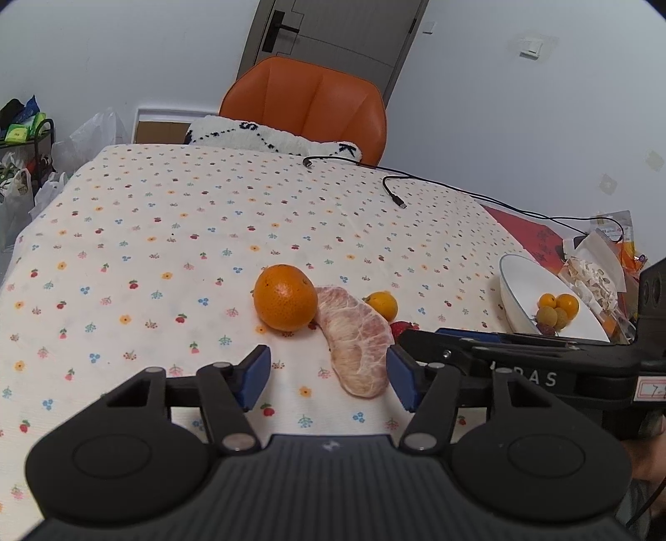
Judging from the image, how far is the surface at x=234, y=176 from the surface at x=356, y=28? [inches] Roughly is fine.
Answer:
approx. 60 inches
Checking: how far is the surface at x=364, y=247 from my camera right now? [inches] Roughly is fine.
Answer:
approx. 12 inches
Need the camera-distance difference: the surface at x=356, y=28 minus the surface at x=570, y=371. [inches] Roughly is fine.
Answer:
approx. 46 inches
I want to know how far the surface at x=234, y=176 is from the camera. [inches] Roughly is fine.
Answer:
approx. 14 inches
